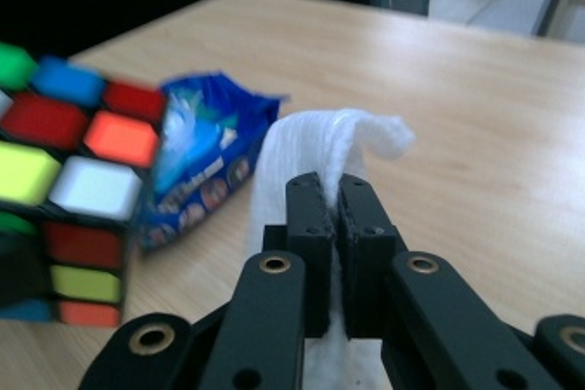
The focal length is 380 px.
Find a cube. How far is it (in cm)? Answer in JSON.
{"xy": [25, 172], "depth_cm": 8.4}
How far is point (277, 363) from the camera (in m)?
0.05
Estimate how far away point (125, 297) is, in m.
0.10
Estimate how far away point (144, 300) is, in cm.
21.4
